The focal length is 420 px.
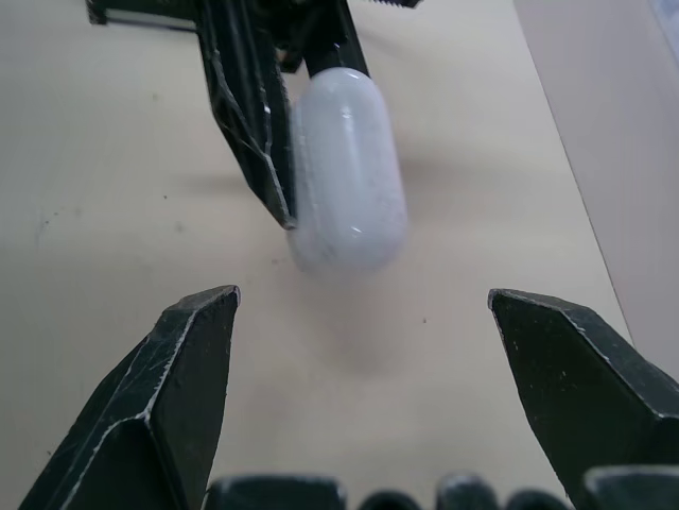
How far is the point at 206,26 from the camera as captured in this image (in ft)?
0.367

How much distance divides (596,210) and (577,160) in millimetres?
39

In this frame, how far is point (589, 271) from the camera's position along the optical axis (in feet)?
0.836

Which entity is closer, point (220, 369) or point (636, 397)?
point (636, 397)

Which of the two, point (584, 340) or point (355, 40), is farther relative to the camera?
point (355, 40)

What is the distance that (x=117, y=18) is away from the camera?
0.120 m

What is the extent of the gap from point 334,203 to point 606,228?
0.822 ft

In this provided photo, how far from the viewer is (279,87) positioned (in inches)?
4.30

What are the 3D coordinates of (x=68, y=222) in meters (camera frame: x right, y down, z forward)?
(-0.114, -0.014, 0.172)

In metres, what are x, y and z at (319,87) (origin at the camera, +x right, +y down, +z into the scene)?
(-0.005, -0.040, 0.099)

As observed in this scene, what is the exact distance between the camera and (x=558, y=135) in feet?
0.960

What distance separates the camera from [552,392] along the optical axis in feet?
0.261

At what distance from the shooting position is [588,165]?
0.954 feet

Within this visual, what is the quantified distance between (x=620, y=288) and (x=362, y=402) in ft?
0.630

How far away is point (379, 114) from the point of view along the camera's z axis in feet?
0.329

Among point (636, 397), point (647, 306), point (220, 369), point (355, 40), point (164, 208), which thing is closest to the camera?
point (636, 397)

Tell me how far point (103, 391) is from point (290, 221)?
0.057 meters

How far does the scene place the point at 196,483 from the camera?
70 millimetres

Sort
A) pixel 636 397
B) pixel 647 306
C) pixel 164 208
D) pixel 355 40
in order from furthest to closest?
pixel 647 306, pixel 164 208, pixel 355 40, pixel 636 397

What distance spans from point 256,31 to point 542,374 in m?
0.110

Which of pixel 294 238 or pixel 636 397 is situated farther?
pixel 294 238

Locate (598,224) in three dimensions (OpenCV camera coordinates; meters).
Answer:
(0.170, -0.021, 0.272)

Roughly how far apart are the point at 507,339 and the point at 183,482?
0.070 metres
